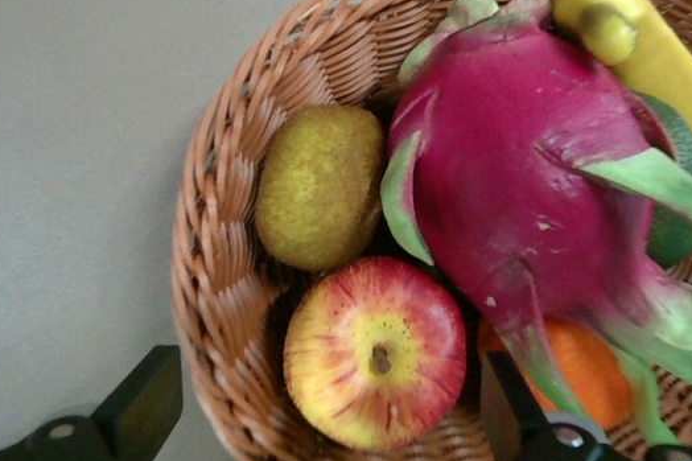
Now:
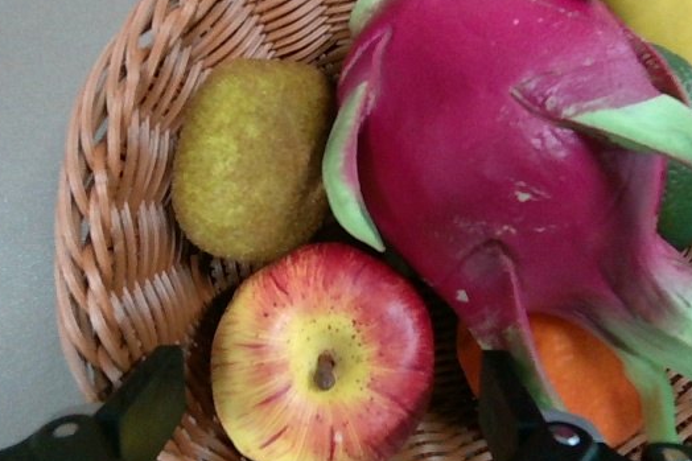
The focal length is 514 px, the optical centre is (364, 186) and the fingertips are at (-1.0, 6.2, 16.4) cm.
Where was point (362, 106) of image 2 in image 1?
[416, 150]
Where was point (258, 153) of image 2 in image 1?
[331, 185]
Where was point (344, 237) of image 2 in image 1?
[395, 252]
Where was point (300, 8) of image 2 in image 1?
[357, 62]
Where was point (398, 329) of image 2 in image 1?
[439, 327]
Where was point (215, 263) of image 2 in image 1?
[280, 270]
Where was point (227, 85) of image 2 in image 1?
[307, 129]
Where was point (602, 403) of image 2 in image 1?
[600, 393]
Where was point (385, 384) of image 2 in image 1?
[430, 370]
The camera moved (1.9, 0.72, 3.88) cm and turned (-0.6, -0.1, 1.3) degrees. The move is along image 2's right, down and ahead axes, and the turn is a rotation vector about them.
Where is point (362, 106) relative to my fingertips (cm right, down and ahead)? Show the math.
In image 1: (416, 150)
Lens distortion: small
Corrected for the turn = (416, 150) rotated by (0.6, 0.1, -1.3) degrees = (416, 143)
Shift in x = 416 - 362 = 54 px
Pixels from centre = 416 - 364 = 52 px
Depth = (focal length × move right - pixels from centre × move ahead) / shift = (514 × 1.9 - 52 × 3.88) / 54 = (976.6 - 201.76) / 54 = 774.84 / 54 = 14.3 cm
Right of the camera = (x - centre x) × depth / focal length = (362 - 364) × 14.3 / 514 = -0.1 cm
Down from the camera = (y - centre y) × depth / focal length = (106 - 186) × 14.3 / 514 = -2.2 cm
Offset = (right, down, depth) - fingertips = (-0.1, -2.2, 14.3) - (-1.0, 6.2, 16.4) = (0.9, -8.4, -2.1) cm
Between the fingers? no
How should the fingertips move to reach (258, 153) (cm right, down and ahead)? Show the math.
In image 1: (331, 185)
Lens distortion: small
Corrected for the turn = (331, 185) rotated by (0.6, 0.1, -1.3) degrees = (332, 180)
Shift in x = 332 - 258 = 74 px
Pixels from centre = 332 - 364 = -32 px
Depth = (focal length × move right - pixels from centre × move ahead) / shift = (514 × 1.9 - (-32) × 3.88) / 74 = (976.6 - (-124.16)) / 74 = 1100.76 / 74 = 14.9 cm
Right of the camera = (x - centre x) × depth / focal length = (258 - 364) × 14.9 / 514 = -3.1 cm
Down from the camera = (y - centre y) × depth / focal length = (153 - 186) × 14.9 / 514 = -1.0 cm
Offset = (right, down, depth) - fingertips = (-3.1, -1.0, 14.9) - (-1.0, 6.2, 16.4) = (-2.1, -7.2, -1.5) cm
Between the fingers? no
